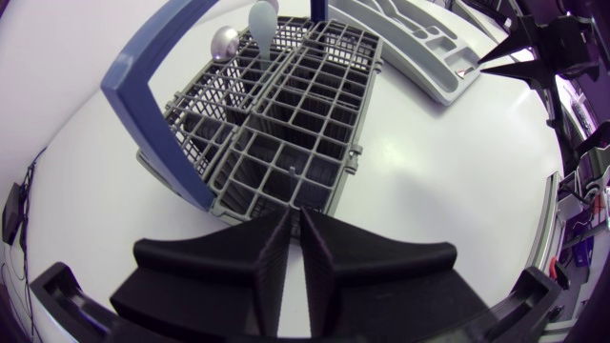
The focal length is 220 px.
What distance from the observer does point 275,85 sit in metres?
0.150

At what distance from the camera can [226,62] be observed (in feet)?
0.596

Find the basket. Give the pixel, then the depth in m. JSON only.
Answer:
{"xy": [277, 125], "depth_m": 0.143}

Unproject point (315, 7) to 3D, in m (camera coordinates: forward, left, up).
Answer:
(0.189, -0.021, 0.156)

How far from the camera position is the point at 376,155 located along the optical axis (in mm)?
262

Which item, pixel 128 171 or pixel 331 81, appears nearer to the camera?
pixel 331 81

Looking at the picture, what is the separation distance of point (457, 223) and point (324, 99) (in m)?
0.236

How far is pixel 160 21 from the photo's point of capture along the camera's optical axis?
0.050 meters

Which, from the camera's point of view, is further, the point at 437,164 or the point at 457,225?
the point at 437,164

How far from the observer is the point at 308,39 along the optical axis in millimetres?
184

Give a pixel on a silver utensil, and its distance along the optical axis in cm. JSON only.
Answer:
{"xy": [224, 43], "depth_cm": 17.3}

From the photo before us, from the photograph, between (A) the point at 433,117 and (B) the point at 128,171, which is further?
(A) the point at 433,117

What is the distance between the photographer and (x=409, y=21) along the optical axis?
0.413m

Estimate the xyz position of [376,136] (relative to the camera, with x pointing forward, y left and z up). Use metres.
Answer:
(0.276, -0.109, 0.025)

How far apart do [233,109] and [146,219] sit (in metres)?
0.212

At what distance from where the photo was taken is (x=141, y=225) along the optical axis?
0.221 meters

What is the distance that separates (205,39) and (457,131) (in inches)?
21.23

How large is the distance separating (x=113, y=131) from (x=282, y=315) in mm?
409

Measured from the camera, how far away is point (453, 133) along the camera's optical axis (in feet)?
0.905
